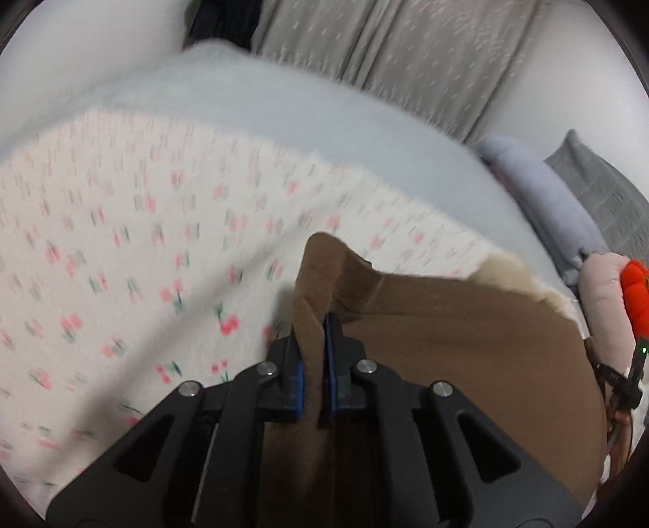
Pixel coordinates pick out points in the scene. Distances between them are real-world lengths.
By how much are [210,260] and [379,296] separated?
0.110 metres

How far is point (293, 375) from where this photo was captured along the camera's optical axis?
0.271ft

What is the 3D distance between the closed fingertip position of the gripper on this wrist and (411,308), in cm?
6.9

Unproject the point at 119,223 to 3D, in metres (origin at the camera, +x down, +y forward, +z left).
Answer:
(-0.028, 0.141, 0.143)

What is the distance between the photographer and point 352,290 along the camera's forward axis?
14.8 cm

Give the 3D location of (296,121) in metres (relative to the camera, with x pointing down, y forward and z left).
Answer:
(-0.232, 0.367, 0.031)

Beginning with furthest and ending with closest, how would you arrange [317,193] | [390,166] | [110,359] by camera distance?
1. [390,166]
2. [317,193]
3. [110,359]

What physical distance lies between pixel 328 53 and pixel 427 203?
176.5 centimetres

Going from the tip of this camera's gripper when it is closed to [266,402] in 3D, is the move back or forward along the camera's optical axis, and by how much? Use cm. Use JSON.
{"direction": "back", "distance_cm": 5.9}

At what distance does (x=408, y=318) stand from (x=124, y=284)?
18.0 cm

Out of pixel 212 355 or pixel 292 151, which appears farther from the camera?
pixel 292 151

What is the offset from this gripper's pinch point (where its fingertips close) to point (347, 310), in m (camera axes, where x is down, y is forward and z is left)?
(-0.006, 0.019, -0.020)

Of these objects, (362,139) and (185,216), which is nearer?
(185,216)

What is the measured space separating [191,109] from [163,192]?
21.7 centimetres

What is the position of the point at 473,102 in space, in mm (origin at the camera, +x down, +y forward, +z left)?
(-1354, 1487, -1345)

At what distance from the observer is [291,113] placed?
39.0 cm

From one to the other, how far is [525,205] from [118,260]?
3.596 feet

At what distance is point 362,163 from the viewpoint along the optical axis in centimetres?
33.5

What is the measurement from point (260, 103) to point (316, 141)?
0.529 ft

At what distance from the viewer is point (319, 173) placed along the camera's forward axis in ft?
0.885

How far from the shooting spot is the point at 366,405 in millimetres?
69

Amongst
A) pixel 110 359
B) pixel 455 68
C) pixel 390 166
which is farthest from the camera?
pixel 455 68

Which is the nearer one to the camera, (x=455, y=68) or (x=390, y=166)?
(x=390, y=166)

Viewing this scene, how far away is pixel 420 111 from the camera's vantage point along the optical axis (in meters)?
1.626

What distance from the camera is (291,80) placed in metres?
0.618

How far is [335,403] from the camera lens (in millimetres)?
69

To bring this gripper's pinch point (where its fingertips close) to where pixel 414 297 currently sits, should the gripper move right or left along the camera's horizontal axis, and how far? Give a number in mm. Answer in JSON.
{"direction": "right", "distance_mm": 66}
